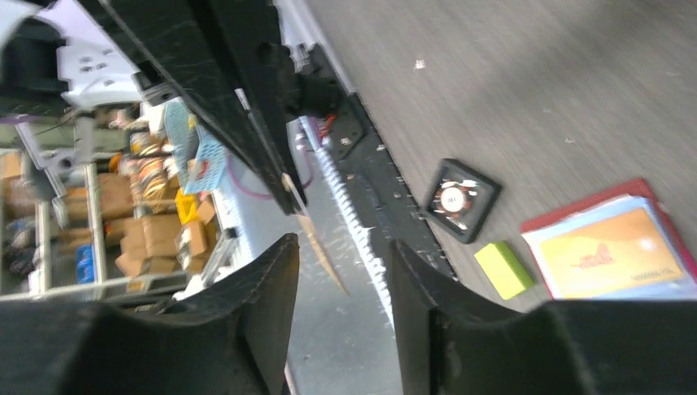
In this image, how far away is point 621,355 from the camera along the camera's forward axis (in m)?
0.031

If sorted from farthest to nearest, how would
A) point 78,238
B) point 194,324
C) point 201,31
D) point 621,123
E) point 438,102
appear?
point 78,238 → point 438,102 → point 621,123 → point 201,31 → point 194,324

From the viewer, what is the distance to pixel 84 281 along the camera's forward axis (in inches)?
113.21

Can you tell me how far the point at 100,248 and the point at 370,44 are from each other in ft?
10.815

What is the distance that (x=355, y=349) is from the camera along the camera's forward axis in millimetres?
552

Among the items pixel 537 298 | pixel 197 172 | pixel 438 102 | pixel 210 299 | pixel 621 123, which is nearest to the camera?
pixel 210 299

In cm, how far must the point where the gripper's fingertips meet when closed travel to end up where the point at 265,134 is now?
6.1

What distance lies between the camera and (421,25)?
1.400ft

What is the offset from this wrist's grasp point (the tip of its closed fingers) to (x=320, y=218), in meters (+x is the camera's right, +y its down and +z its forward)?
(-0.047, 0.016, 0.453)

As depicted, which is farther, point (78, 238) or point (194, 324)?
point (78, 238)

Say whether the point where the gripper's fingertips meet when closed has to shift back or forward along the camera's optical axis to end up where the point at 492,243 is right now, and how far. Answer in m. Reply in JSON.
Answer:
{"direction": "forward", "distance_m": 0.197}

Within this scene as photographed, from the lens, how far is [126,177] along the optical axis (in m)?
3.181

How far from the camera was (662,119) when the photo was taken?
0.856 ft

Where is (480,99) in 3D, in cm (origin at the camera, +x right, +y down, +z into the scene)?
(13.6, -10.5, 37.2)

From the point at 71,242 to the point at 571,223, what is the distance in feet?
12.039

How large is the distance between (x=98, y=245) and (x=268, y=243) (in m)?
2.911

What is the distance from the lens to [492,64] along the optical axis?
36.0 cm

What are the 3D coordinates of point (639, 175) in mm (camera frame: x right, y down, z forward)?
(224, -18, 273)

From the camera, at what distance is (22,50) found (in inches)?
14.12

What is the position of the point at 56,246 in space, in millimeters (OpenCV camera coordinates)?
(-2422, 390, 2892)

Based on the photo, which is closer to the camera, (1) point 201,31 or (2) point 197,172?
(1) point 201,31

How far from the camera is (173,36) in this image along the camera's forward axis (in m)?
0.126

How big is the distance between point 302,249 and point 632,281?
1.605ft

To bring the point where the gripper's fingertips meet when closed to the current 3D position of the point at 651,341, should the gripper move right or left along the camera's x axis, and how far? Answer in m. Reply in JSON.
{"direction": "right", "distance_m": 0.030}

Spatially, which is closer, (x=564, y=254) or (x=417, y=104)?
(x=564, y=254)

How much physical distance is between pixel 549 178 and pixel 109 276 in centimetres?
349.3

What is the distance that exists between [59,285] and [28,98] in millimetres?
3285
